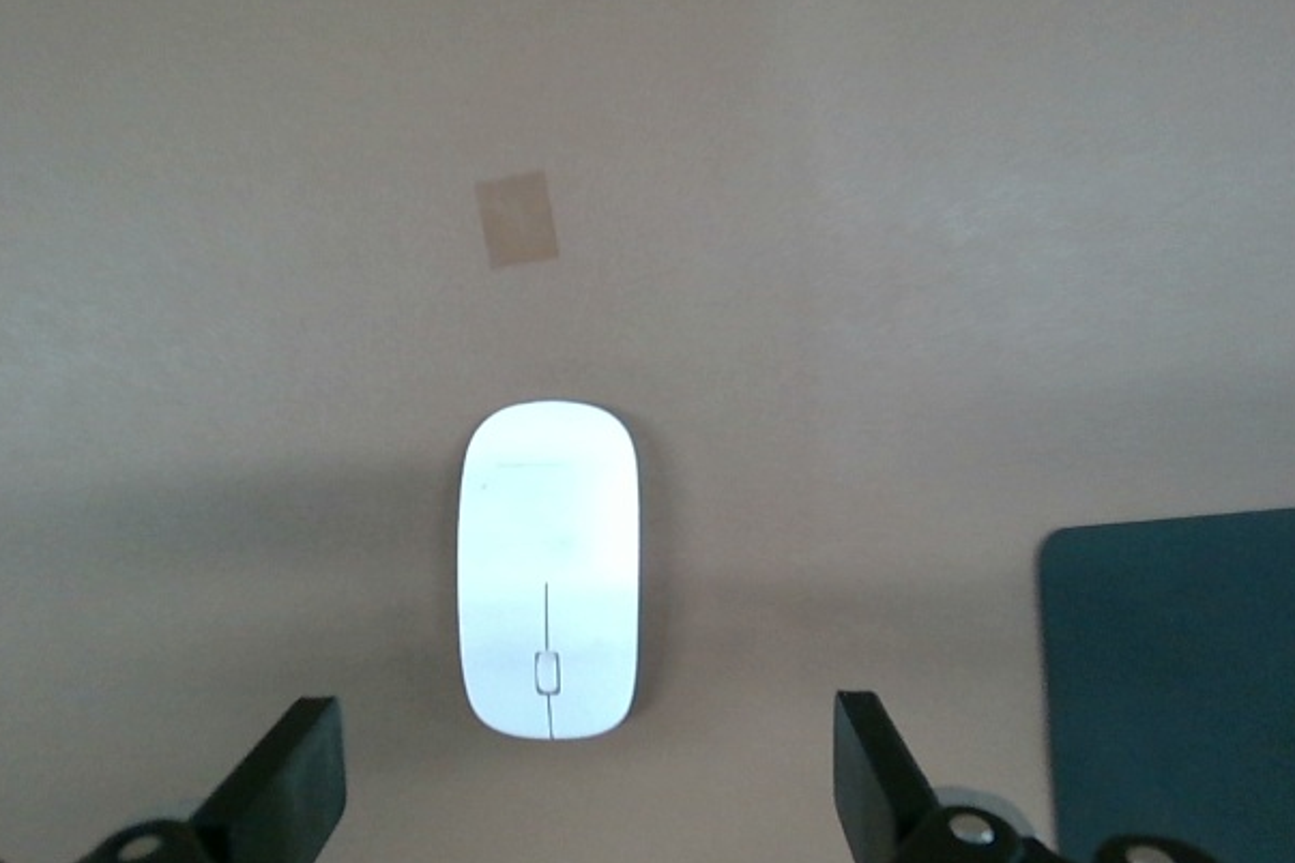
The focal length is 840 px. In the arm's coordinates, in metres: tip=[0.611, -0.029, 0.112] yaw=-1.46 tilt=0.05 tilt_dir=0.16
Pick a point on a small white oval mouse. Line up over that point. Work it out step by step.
Small white oval mouse: pixel (548, 477)
Where the gripper would land: (613, 578)
Gap right in the image ≈ -0.021 m
Gap up in the image ≈ 0.032 m
Image right, in the arm's axes = (cos(yaw), sin(yaw)) = (cos(-1.46), sin(-1.46)) = (0.111, -0.994)
Image up, in the arm's axes = (-sin(yaw), cos(yaw)) = (0.994, 0.111)
Move = gap right × image right + gap up × image up = -0.021 × (0.111, -0.994) + 0.032 × (0.994, 0.111) = (0.029, 0.024) m
Goal = tip + move = (0.611, -0.029) + (0.029, 0.024) = (0.640, -0.005) m
Length of the move = √(0.029² + 0.024²) = 0.038 m
Lined up before the move (within 0.02 m)? 0.038 ≥ 0.02, so no
